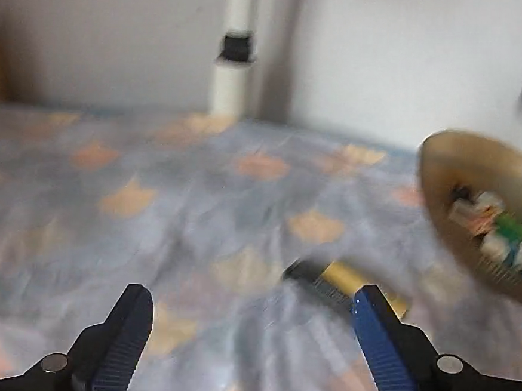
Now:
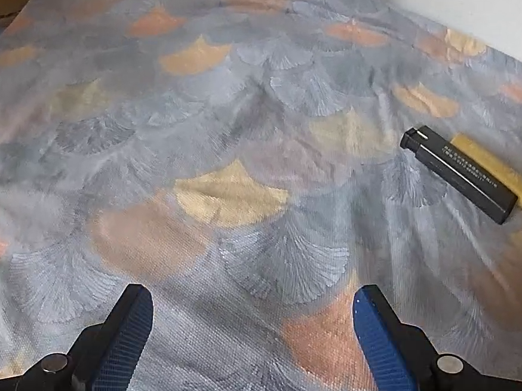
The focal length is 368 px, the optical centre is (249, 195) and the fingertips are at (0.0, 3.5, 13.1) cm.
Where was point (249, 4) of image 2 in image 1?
[172, 139]
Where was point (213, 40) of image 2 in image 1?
[142, 183]
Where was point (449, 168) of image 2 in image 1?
[321, 293]
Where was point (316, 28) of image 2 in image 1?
[226, 165]
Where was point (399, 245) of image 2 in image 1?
[269, 361]
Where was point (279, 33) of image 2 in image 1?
[194, 174]
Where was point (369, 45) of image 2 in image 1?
[270, 179]
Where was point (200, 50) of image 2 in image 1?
[133, 192]
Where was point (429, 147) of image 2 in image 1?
[307, 277]
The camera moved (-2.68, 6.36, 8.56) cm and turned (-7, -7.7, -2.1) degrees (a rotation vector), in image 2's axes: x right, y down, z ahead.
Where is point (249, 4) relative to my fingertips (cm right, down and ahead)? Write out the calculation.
Match in image 1: (172, 139)
Lens distortion: too large to triangulate
Depth ≈ 29.9 cm
Right of the camera ≈ 0.0 cm
Down from the camera ≈ -17.2 cm
From the fingertips = (right, down, depth) - fingertips = (0.0, -17.2, 29.9) - (0.0, 3.5, 13.1) = (0.0, -20.7, 16.8) cm
Would the fingertips close on that exact spot? no
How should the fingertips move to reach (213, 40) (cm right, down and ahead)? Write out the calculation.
Match in image 1: (142, 183)
Lens distortion: too large to triangulate
Depth ≈ 27.1 cm
Right of the camera ≈ -2.8 cm
Down from the camera ≈ -12.2 cm
From the fingertips = (right, down, depth) - fingertips = (-2.8, -12.2, 27.1) - (0.0, 3.5, 13.1) = (-2.8, -15.7, 14.0) cm
Would the fingertips close on that exact spot? no
